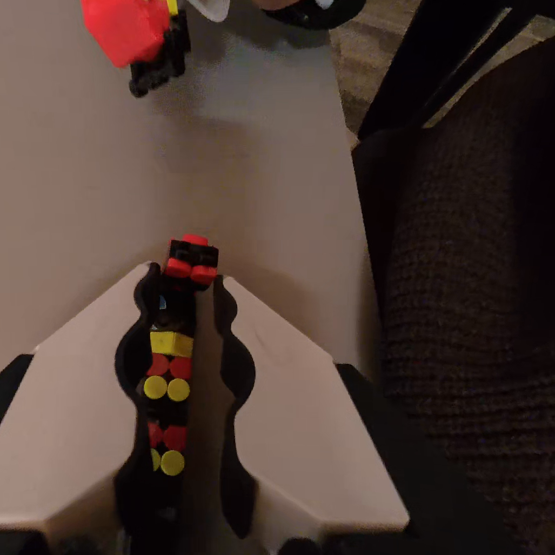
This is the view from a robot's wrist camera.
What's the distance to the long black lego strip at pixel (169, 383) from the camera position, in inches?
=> 5.6 in
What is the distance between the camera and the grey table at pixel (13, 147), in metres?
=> 0.164 m
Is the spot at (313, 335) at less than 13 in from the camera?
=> Yep
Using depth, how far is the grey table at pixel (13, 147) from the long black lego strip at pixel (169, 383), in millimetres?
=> 115 mm
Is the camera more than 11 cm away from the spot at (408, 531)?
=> Nope
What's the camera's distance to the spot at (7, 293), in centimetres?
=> 14.0 cm
